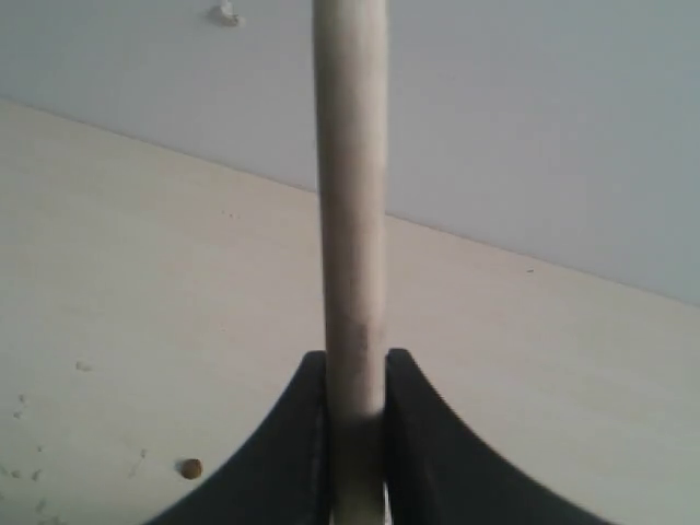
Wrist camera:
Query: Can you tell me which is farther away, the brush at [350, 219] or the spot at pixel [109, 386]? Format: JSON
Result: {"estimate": "spot at pixel [109, 386]"}
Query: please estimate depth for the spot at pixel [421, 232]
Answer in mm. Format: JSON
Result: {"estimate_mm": 457}
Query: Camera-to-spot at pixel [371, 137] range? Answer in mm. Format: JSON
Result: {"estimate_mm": 74}
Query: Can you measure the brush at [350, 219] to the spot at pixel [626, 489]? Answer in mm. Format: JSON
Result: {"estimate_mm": 285}
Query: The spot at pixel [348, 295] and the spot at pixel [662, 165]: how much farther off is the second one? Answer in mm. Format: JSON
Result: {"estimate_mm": 307}
